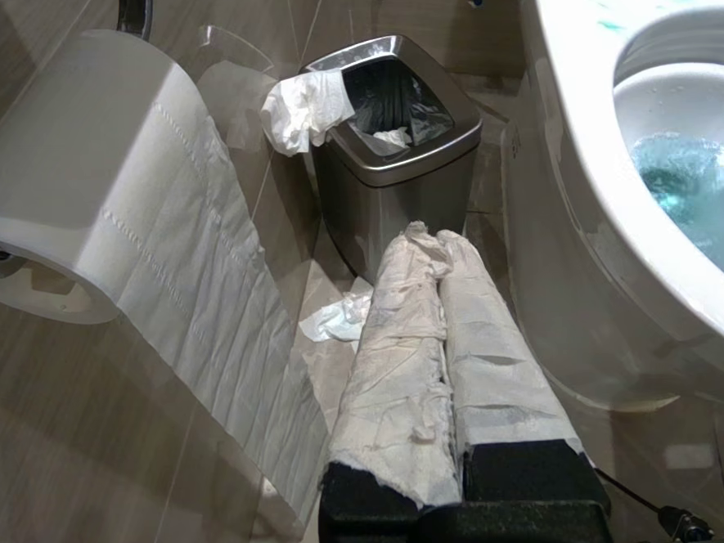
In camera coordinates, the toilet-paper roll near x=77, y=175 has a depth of 21 cm.
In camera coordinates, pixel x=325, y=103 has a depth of 66 cm.
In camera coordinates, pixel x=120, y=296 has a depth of 22 cm.
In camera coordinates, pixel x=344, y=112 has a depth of 65 cm.
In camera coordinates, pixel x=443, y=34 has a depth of 109 cm.
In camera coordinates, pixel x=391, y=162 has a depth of 63 cm.
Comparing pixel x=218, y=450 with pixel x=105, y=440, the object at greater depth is pixel x=218, y=450.
